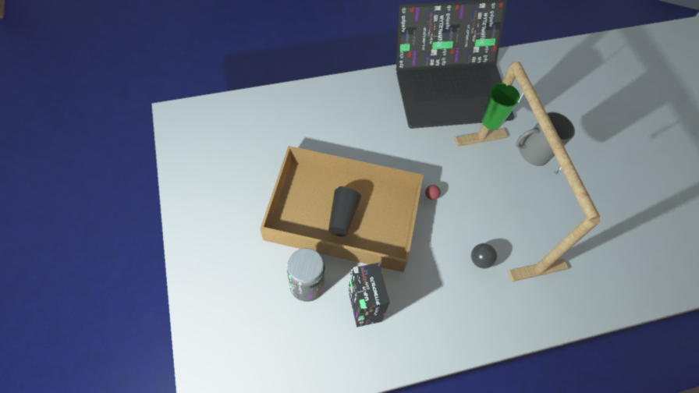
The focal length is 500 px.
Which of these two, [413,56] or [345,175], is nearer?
[345,175]

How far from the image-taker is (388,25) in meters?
2.758

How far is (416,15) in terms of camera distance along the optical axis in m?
1.526

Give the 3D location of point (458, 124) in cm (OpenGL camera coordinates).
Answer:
(33.4, 22.1, -154.2)

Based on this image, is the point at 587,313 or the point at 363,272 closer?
the point at 363,272

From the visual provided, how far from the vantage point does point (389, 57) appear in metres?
2.647

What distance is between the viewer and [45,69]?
8.206ft

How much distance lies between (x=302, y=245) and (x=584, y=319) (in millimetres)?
743

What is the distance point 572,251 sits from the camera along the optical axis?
136.3 centimetres

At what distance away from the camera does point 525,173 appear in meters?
1.474

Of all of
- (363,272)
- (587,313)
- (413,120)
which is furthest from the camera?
(413,120)

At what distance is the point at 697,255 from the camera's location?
54.12 inches

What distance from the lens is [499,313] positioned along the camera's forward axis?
4.176 ft

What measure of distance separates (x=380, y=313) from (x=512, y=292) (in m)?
0.376

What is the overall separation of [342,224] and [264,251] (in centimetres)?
22.2

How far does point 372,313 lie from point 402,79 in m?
0.795

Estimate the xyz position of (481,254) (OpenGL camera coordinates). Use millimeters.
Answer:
(336, -148, -1279)

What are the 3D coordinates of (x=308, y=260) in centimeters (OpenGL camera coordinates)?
(-9.4, -14.6, -115.4)

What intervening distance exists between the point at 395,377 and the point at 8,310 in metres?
1.608

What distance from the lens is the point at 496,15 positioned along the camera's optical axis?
1561mm

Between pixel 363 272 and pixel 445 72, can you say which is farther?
pixel 445 72

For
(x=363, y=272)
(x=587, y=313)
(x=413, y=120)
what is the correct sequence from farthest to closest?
(x=413, y=120), (x=587, y=313), (x=363, y=272)

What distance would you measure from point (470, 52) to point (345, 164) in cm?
59.2
